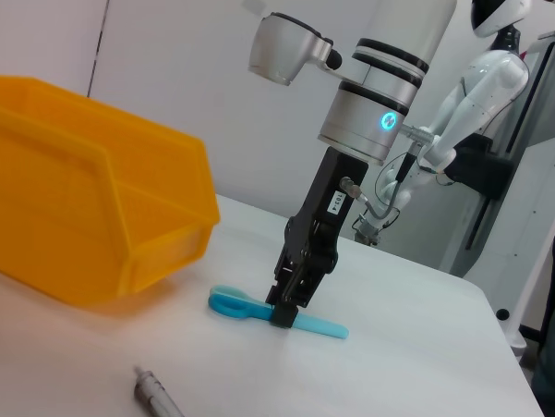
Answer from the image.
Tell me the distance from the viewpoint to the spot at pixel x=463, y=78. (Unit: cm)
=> Somewhere near 190.2 cm.
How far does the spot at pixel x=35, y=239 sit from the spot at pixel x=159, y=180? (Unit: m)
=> About 0.124 m apart.
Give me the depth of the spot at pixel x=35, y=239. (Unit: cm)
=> The depth is 38.9 cm.
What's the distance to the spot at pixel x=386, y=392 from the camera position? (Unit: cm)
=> I'd say 41.2 cm.
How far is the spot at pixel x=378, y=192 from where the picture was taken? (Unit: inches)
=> The spot at pixel x=378, y=192 sits about 76.8 in away.
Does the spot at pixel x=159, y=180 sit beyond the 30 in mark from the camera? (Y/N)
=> N
